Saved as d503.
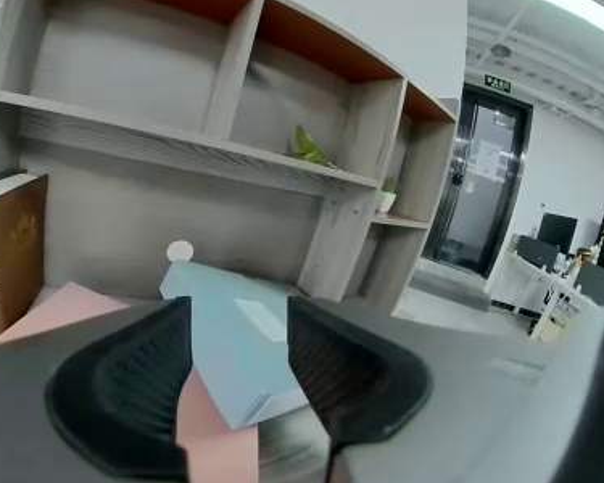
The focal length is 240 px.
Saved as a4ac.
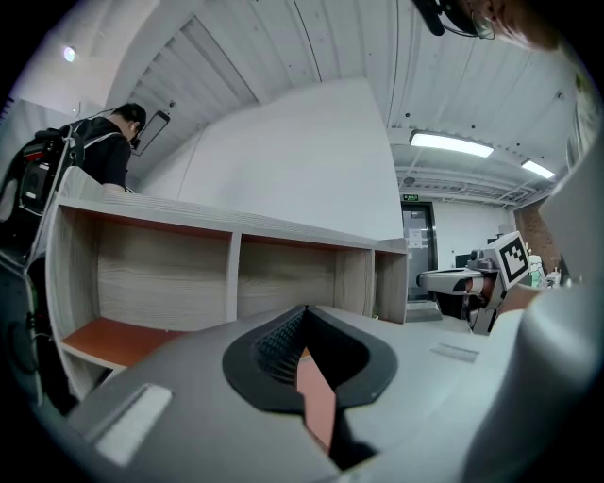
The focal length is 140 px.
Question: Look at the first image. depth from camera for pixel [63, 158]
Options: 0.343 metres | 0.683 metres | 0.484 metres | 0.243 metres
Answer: 0.243 metres

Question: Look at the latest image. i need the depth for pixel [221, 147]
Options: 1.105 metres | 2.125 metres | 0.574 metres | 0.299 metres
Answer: 1.105 metres

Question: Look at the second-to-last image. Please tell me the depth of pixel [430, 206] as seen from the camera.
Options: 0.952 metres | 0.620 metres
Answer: 0.620 metres

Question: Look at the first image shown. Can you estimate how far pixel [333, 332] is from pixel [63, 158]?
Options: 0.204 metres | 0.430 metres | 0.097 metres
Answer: 0.430 metres

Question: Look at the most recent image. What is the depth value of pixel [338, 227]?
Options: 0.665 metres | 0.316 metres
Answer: 0.665 metres

